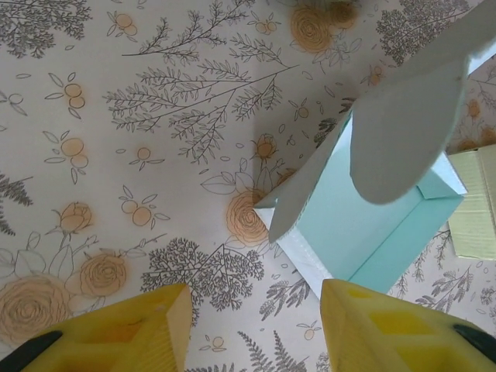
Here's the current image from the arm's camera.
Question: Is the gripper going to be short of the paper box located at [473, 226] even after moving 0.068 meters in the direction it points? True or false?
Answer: true

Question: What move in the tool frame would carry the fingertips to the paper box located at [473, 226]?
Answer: right by 0.204 meters, down by 0.083 meters, forward by 0.164 meters

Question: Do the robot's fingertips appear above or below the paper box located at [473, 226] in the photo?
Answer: below

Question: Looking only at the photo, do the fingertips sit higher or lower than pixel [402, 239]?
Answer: lower

